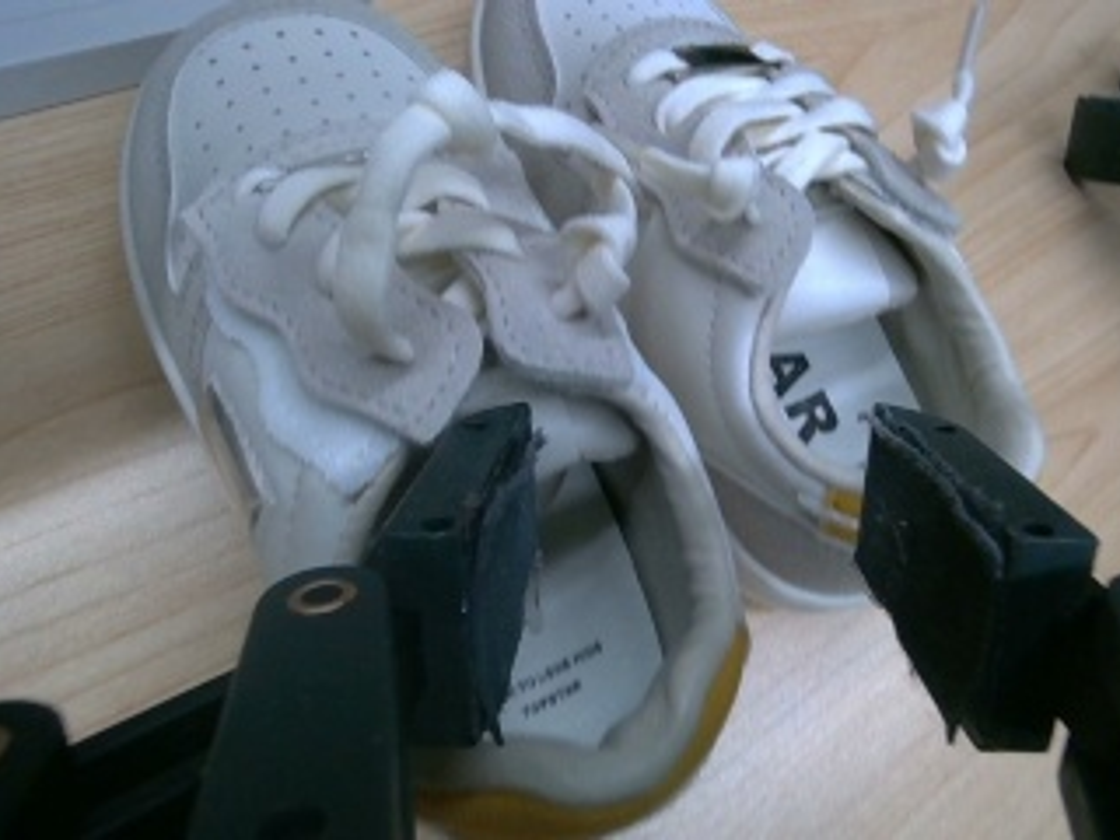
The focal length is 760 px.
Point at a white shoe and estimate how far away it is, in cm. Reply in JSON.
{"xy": [372, 299], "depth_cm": 8.3}
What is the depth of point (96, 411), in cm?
14.2
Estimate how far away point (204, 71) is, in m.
0.128
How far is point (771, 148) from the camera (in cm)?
13.3
